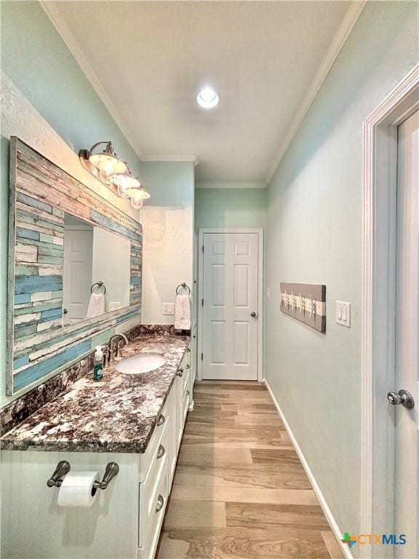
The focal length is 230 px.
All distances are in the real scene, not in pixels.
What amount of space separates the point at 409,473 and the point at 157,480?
1014mm

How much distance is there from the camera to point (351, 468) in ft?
3.52

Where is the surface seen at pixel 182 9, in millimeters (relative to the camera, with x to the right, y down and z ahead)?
(-123, -1220, 1040)

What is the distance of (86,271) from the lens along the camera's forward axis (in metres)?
1.35

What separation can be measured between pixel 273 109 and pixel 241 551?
266 cm

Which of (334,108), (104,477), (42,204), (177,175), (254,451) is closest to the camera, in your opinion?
(104,477)

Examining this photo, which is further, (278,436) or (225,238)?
(225,238)

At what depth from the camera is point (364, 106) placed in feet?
3.25

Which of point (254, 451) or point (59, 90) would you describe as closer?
point (59, 90)

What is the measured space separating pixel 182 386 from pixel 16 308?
1.34m

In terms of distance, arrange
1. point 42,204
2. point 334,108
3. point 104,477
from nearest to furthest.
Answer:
point 104,477 < point 42,204 < point 334,108

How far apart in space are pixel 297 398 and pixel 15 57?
2.45m

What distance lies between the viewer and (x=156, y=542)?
1061 millimetres

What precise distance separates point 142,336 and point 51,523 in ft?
4.77

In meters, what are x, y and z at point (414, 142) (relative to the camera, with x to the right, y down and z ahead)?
(0.75, -0.50, 0.85)

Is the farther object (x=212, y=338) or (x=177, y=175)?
(x=212, y=338)

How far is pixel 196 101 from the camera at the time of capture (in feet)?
5.22

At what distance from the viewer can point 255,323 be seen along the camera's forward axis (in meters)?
3.06

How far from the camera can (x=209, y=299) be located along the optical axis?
3.07 meters

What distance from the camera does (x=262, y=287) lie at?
10.0ft

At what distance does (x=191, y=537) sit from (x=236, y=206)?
2.99 meters

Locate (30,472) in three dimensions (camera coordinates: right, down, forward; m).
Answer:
(-0.62, 0.66, 0.79)

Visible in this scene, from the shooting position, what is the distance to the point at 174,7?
1.04 metres
